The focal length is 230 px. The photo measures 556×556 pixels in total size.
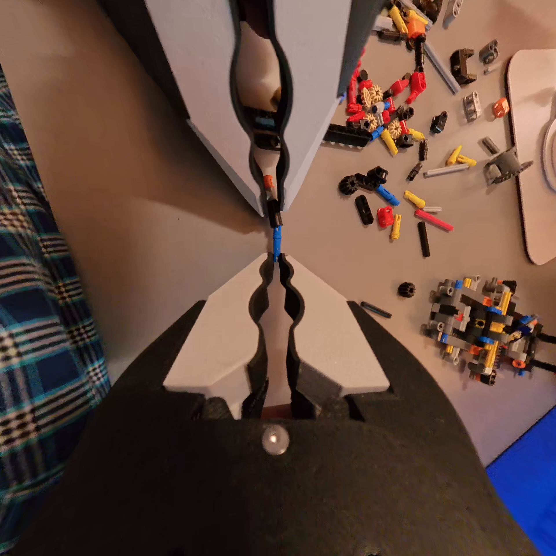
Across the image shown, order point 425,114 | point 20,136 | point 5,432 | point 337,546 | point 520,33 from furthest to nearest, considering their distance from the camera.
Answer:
point 520,33, point 425,114, point 20,136, point 5,432, point 337,546

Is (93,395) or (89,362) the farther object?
(89,362)

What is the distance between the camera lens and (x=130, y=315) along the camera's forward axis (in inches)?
5.02

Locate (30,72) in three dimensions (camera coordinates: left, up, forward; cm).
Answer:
(11.4, 9.5, 10.8)

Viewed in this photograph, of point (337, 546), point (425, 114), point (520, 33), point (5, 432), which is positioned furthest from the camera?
point (520, 33)

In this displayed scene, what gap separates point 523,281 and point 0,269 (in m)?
0.41

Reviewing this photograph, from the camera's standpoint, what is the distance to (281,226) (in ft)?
0.48

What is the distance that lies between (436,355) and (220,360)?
0.23m

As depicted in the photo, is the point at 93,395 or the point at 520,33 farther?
the point at 520,33

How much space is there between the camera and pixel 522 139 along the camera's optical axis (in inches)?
9.74

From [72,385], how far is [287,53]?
0.13 meters

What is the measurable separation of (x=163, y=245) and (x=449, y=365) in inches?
10.68

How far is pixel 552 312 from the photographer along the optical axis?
0.30 m

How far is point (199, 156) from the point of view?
13.6 centimetres

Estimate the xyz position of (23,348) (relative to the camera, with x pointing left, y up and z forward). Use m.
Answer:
(0.069, -0.019, 0.063)

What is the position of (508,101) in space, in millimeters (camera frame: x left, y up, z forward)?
(-237, 181, 240)

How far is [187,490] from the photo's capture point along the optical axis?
0.04m

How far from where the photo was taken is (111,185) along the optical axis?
0.399 ft

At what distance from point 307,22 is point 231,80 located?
30 millimetres

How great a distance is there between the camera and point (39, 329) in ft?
0.22

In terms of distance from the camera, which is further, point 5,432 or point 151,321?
point 151,321

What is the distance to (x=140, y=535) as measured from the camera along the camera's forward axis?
38 millimetres

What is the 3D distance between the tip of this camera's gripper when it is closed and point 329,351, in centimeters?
8.9

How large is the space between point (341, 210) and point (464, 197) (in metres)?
0.14

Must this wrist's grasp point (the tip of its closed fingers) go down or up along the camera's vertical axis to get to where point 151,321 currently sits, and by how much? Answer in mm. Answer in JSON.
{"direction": "down", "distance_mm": 40}

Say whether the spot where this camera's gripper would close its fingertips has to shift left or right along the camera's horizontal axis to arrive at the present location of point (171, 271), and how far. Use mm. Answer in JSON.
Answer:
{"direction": "left", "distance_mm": 62}

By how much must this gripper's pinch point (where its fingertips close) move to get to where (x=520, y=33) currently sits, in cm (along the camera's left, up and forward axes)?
(-24.9, 23.7, 8.8)
